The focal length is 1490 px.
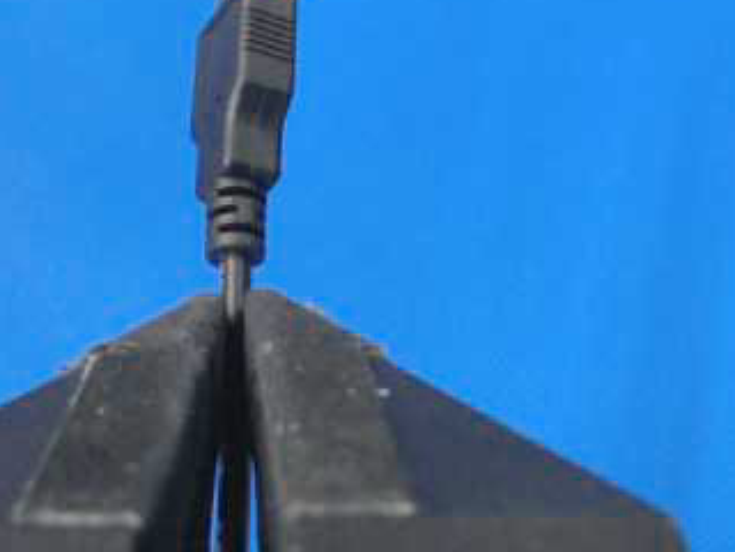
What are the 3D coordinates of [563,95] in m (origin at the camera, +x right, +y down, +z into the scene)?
(0.038, -0.035, 0.295)

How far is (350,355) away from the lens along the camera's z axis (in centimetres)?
13.0

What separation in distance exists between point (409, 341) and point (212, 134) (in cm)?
12.4

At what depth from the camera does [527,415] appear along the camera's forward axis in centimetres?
26.4

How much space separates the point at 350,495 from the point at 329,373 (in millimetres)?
25

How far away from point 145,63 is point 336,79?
0.038m

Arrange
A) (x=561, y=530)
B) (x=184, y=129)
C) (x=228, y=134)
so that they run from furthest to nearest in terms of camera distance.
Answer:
(x=184, y=129), (x=228, y=134), (x=561, y=530)

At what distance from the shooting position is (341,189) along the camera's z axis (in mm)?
283

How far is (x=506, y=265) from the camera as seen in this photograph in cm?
27.7

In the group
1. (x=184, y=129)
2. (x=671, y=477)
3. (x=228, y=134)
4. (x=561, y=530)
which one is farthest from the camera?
(x=184, y=129)

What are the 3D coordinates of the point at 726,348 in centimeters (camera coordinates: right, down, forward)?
(6.4, 1.3, 27.2)

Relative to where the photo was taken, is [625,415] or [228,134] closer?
[228,134]

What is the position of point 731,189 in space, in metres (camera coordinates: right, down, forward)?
(0.068, -0.016, 0.288)

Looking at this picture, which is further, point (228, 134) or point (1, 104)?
point (1, 104)

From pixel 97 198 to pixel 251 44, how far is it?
0.138m

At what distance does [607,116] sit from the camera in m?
0.294

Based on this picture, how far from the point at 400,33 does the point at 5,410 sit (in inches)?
7.88

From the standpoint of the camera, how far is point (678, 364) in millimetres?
270

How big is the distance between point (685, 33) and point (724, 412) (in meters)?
0.081

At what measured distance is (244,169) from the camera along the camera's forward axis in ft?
0.474

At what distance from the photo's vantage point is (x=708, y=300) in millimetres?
276

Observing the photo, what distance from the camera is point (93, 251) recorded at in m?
0.274

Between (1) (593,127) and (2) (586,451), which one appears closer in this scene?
(2) (586,451)
